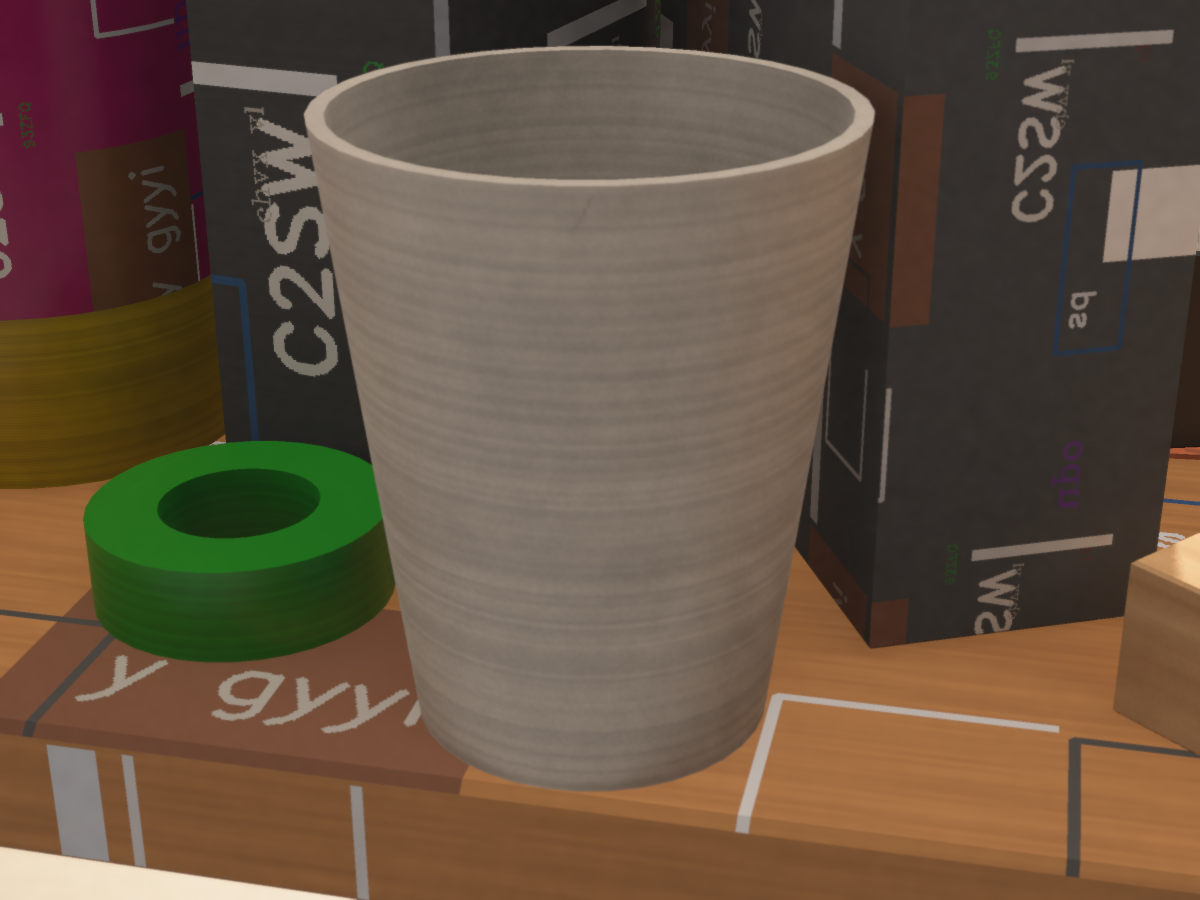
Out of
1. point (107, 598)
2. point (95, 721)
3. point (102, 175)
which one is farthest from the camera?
point (102, 175)

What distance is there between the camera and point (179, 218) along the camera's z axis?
1.381 feet

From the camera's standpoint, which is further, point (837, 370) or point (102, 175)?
point (102, 175)

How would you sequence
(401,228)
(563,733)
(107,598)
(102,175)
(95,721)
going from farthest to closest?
1. (102,175)
2. (107,598)
3. (95,721)
4. (563,733)
5. (401,228)

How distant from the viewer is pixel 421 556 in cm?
30.9

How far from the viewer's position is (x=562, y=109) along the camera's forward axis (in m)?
0.34

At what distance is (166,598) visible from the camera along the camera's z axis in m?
0.35

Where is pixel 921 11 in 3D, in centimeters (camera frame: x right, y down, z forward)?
(5.2, -7.1, 30.9)

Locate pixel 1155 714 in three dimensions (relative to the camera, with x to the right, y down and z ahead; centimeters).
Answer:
(9.7, 4.6, 33.2)

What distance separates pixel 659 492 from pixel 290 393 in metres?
0.14

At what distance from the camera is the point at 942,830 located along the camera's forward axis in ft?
1.01

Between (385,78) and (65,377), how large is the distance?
131mm

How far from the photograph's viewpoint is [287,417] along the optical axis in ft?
1.32

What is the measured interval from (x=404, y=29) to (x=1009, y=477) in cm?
14.0

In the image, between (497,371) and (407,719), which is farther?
(407,719)

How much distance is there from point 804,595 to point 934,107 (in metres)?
0.11

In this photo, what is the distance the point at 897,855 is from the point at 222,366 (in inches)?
7.19

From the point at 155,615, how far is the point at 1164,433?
191mm

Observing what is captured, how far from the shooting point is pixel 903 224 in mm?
324

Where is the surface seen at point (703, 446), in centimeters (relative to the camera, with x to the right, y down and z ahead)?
(1.6, -0.1, 28.8)

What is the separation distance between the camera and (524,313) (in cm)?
27.3

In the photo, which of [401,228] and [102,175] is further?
[102,175]

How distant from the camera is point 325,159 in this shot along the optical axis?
28.5cm
